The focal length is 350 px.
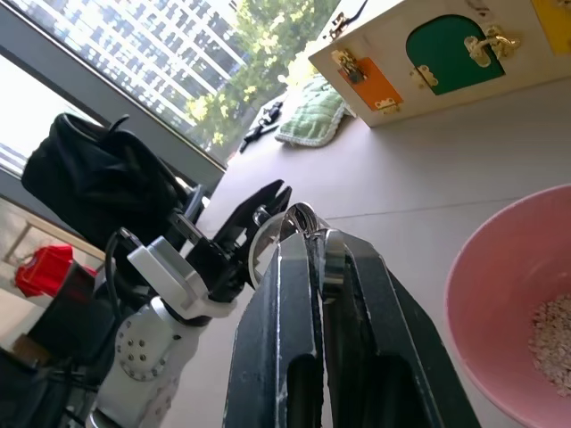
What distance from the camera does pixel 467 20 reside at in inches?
11.24

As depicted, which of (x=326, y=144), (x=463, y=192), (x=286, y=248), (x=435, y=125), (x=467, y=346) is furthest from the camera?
(x=326, y=144)

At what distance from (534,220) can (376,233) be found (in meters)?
0.17

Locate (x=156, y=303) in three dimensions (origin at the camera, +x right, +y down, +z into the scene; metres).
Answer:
(-0.106, 0.074, 0.302)

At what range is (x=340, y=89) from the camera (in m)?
0.43

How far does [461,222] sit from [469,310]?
11.4cm

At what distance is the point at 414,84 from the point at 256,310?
36.6cm

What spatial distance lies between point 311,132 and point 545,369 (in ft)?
1.46

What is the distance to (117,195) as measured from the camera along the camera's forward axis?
856 mm

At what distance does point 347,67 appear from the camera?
1.280 ft

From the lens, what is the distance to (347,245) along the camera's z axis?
3.18 inches

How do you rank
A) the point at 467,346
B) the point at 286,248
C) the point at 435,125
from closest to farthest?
the point at 286,248 < the point at 467,346 < the point at 435,125

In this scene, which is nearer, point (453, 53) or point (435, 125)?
point (453, 53)

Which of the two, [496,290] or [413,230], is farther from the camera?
[413,230]

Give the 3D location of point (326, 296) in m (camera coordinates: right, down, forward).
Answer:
(0.009, 0.016, 0.072)

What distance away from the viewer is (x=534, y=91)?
1.003ft

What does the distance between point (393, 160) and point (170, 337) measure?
11.66 inches

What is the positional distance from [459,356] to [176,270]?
0.671 ft

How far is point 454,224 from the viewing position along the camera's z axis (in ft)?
0.99

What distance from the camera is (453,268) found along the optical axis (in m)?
0.21

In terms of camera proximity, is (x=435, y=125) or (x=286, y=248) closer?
(x=286, y=248)

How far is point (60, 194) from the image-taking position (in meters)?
0.85

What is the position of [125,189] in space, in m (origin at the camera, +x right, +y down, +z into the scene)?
(-0.383, -0.067, 0.869)
